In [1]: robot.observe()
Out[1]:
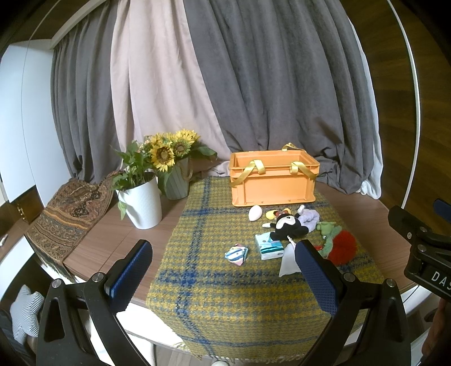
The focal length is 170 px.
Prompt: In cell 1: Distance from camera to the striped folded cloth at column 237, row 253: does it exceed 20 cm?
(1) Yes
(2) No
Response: 1

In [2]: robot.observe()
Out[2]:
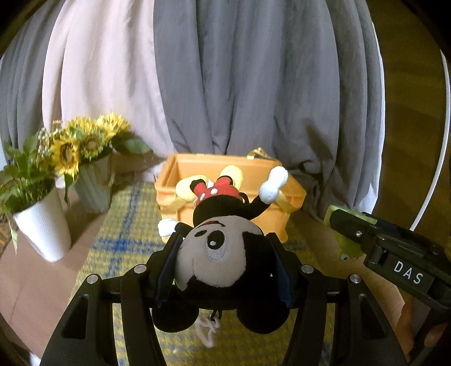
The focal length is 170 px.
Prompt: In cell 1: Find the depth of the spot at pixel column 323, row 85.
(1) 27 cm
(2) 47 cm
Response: 2

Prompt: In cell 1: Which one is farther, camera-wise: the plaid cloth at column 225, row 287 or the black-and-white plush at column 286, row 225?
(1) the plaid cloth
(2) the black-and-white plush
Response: 2

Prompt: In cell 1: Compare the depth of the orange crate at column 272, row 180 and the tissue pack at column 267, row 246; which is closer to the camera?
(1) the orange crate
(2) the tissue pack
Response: 2

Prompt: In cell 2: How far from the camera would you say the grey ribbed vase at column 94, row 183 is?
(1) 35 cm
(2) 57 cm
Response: 1

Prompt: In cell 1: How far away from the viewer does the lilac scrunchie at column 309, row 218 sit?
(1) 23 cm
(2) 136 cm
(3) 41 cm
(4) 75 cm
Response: 3

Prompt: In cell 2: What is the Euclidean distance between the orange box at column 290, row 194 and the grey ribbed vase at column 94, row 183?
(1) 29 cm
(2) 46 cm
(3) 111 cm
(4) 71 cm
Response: 2

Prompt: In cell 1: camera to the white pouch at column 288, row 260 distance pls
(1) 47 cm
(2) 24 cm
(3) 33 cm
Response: 3

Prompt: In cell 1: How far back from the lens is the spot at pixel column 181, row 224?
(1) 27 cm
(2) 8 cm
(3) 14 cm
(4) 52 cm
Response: 4

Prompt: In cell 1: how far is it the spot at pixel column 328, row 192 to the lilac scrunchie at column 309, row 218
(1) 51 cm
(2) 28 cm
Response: 2

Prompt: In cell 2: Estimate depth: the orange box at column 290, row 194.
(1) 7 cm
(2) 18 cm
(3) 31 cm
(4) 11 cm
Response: 3

